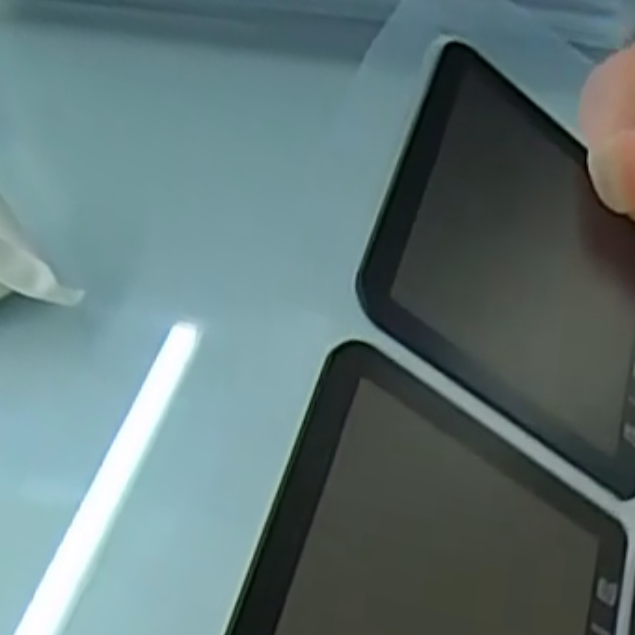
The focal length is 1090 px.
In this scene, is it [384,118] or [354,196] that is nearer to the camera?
[384,118]

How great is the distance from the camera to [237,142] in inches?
19.88

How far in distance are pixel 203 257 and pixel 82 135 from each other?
8.3cm

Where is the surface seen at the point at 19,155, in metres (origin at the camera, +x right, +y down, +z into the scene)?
(-0.142, -0.077, 0.547)

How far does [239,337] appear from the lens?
0.595 metres

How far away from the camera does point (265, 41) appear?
0.448 m

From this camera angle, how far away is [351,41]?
42.9cm

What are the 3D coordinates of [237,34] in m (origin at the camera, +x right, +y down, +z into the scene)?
(-0.031, -0.112, 0.451)

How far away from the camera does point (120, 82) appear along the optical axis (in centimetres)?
49.8

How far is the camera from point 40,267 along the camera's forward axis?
13.61 inches

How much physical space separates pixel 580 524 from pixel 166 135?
1.331 ft

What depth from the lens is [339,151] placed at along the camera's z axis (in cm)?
49.2

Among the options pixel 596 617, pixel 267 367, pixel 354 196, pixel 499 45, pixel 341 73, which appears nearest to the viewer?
pixel 596 617

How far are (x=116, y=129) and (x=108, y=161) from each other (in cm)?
2.1

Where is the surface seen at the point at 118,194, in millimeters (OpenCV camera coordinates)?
(-96, -59, 546)

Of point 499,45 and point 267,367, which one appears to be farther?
point 267,367

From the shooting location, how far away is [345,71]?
1.463ft

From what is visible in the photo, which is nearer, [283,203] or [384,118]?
[384,118]

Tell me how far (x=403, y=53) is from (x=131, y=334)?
0.794ft

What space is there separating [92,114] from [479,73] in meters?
0.379

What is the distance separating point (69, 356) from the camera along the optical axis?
1.962 feet

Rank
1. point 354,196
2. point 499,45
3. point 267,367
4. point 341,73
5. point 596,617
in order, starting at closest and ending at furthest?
point 596,617, point 499,45, point 341,73, point 354,196, point 267,367
